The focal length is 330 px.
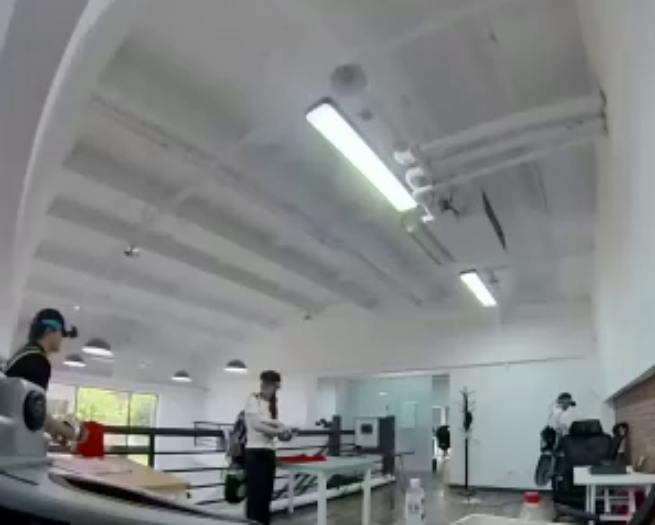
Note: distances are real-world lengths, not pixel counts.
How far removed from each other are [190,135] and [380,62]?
170.5cm

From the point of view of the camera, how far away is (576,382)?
388.7cm

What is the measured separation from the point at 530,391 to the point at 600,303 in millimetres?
1842

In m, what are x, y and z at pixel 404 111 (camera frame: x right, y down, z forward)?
(0.542, -1.134, 2.469)

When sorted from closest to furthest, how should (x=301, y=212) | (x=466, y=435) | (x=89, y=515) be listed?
1. (x=89, y=515)
2. (x=301, y=212)
3. (x=466, y=435)

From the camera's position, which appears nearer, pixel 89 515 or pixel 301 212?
pixel 89 515

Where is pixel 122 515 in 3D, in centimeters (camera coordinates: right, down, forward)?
(-6.0, 6.5, 6.8)

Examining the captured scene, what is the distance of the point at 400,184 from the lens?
2.58 m

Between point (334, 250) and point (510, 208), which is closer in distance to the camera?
point (510, 208)

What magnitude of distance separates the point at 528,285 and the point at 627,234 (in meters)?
3.10

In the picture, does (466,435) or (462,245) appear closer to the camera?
(462,245)

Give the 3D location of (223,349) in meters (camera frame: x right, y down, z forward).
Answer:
(-2.075, 1.639, 6.335)

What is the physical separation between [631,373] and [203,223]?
14.946ft

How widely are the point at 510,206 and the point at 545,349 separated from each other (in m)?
2.73

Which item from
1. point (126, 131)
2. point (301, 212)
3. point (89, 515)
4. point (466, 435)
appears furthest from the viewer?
point (466, 435)

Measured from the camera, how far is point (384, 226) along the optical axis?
4115mm

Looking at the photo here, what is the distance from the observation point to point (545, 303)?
4721mm

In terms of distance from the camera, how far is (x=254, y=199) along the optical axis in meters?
3.56

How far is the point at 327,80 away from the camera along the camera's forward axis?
2.35m

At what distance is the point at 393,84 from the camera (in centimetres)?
226.4

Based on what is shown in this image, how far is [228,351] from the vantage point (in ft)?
20.82

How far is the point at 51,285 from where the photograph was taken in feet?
16.99

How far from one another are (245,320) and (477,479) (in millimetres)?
4950
